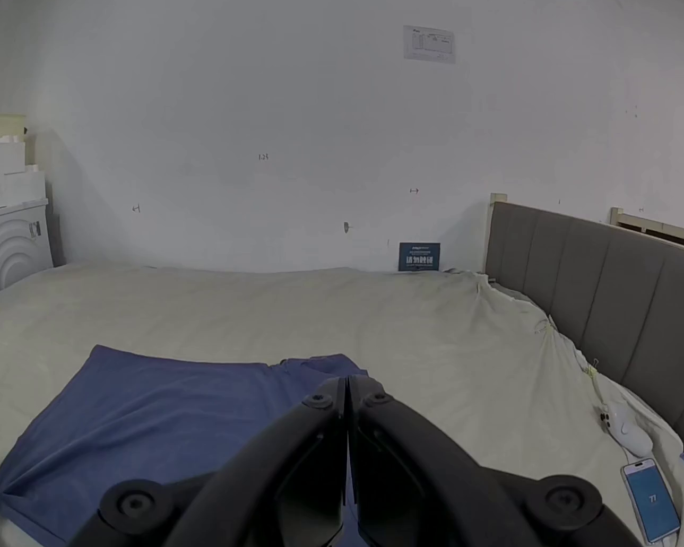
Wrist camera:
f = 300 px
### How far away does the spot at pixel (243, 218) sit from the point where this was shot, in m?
1.202 m

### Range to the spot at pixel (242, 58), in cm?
99.3 cm

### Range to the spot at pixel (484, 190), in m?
1.164 m

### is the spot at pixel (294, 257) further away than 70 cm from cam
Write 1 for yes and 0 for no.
1

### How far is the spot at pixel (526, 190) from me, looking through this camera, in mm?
1159 mm

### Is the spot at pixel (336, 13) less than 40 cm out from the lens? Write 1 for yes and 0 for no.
0

